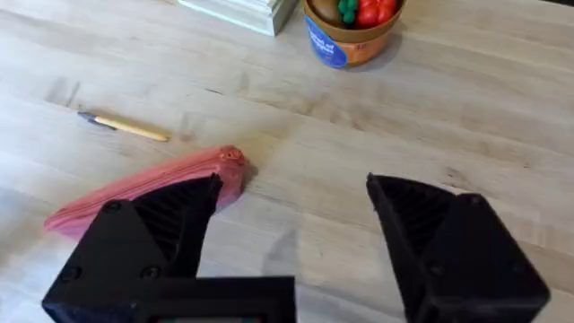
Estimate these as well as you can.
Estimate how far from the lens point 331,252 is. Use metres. 0.420 m
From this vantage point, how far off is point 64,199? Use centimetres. 45.5 cm
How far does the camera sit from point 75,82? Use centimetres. 51.9 cm
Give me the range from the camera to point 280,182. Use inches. 17.8 in
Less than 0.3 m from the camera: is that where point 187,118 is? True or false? false
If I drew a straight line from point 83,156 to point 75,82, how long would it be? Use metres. 0.131 m
